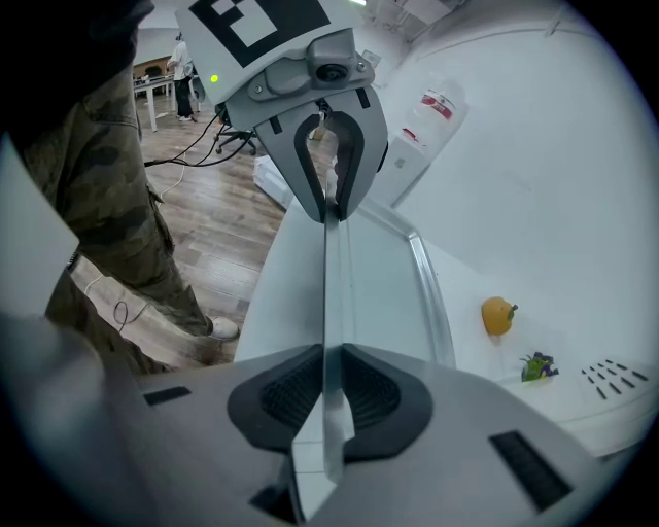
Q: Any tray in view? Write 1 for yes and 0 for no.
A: 1
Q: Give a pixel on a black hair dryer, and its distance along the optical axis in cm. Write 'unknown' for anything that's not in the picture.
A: unknown
